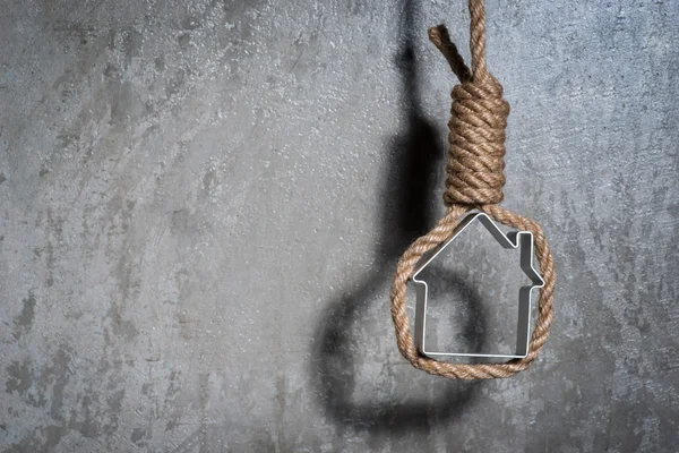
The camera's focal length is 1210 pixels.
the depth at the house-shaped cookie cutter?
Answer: about 69.9cm
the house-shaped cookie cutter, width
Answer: about 6.9cm
